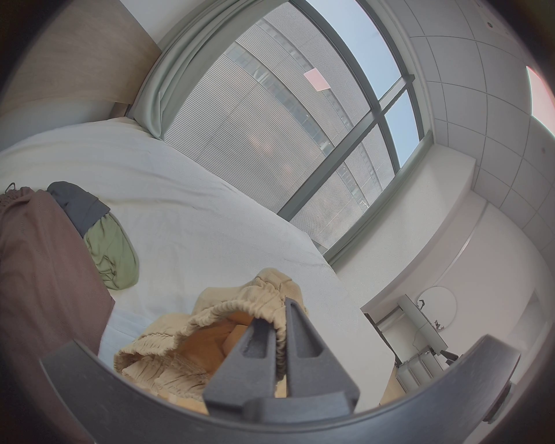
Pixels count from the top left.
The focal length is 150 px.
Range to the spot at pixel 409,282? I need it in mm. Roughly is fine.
1708 millimeters, roughly.

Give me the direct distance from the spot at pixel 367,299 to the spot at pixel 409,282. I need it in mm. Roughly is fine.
Roughly 866 millimeters.

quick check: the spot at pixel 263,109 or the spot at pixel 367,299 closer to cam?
The spot at pixel 263,109, it seems.

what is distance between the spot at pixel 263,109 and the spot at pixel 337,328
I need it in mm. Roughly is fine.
It comes to 1463 millimeters.

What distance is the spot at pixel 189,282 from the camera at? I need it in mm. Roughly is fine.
About 290 millimeters from the camera.

